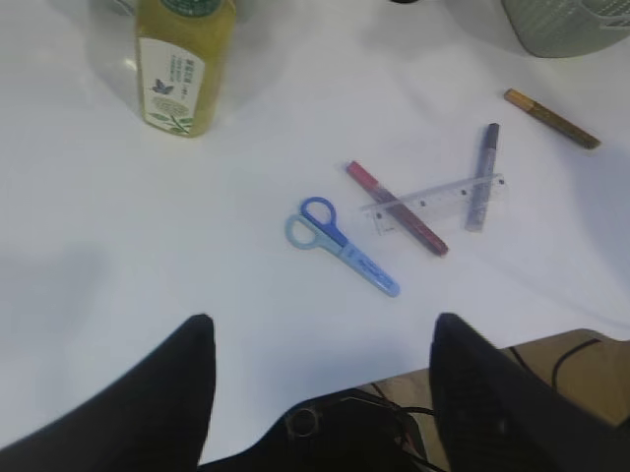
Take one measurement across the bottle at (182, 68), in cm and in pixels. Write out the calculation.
Real size ≈ 5.9 cm
Edges: (139, 68), (221, 68)
Size in pixels = 221 - 139 = 82 px
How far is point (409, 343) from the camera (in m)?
0.44
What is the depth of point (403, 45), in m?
0.54
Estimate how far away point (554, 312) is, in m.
0.50
